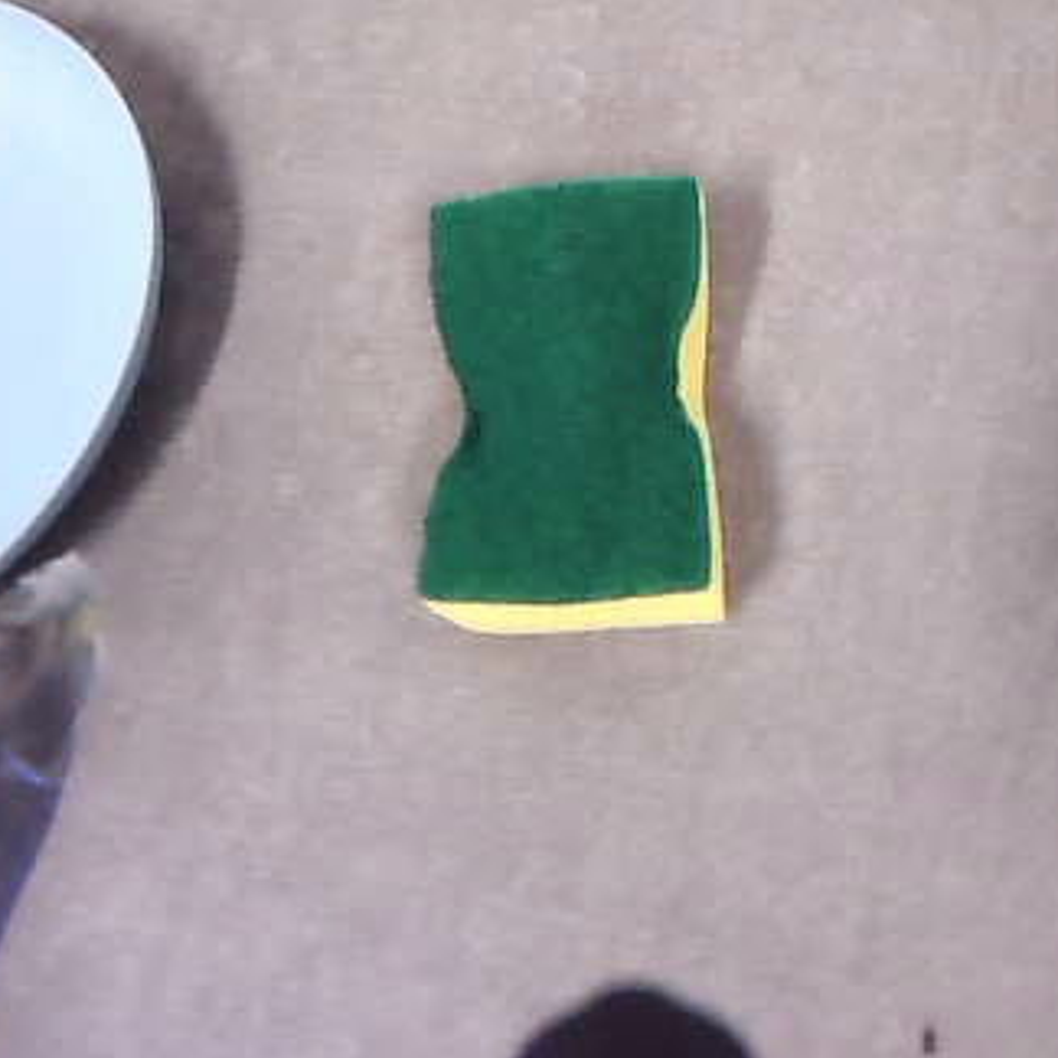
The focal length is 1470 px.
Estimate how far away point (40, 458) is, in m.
0.390
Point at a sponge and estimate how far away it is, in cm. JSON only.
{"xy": [573, 520], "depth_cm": 32.0}
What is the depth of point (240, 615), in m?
0.368
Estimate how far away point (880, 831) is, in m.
0.313
